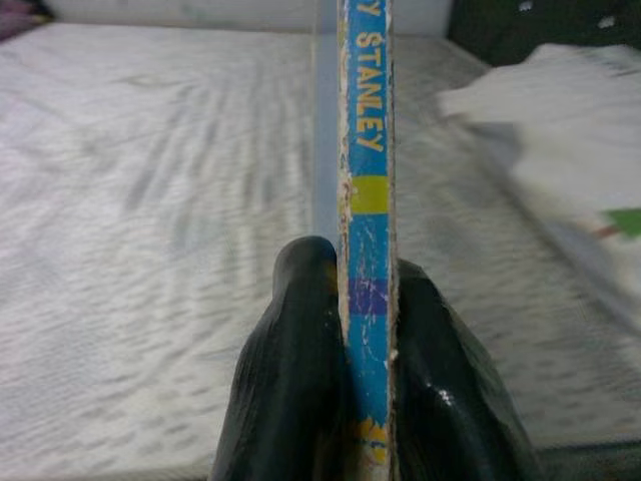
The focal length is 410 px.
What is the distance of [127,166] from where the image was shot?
1.881 feet

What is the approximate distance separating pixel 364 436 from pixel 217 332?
1.035ft

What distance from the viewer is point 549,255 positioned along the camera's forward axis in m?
0.482

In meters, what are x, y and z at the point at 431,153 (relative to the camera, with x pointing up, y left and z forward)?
(0.144, -0.180, 0.680)

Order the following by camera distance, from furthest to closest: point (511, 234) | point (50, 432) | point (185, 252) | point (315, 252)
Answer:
point (511, 234) → point (185, 252) → point (50, 432) → point (315, 252)

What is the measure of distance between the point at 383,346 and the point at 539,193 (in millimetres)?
490

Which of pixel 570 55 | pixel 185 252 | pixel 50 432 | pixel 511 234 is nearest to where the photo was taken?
pixel 50 432

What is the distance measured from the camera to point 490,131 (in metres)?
0.597

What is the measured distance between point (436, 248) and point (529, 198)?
0.138 metres

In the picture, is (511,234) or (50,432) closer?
(50,432)

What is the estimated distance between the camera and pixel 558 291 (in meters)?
0.433

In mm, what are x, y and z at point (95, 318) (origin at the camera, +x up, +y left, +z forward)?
(-69, 202, 359)

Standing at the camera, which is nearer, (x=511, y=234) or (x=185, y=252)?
(x=185, y=252)

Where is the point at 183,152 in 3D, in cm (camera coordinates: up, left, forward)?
(13.2, 21.2, 61.7)

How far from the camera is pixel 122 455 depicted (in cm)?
27.2

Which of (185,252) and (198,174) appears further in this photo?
(198,174)

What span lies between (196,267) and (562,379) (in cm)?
35.4

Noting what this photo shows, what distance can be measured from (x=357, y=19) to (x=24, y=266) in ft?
1.495

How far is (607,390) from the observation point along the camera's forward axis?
34.0 cm

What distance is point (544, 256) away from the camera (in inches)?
18.97

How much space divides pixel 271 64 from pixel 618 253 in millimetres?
878

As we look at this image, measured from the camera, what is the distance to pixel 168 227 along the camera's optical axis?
467mm

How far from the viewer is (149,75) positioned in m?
0.893
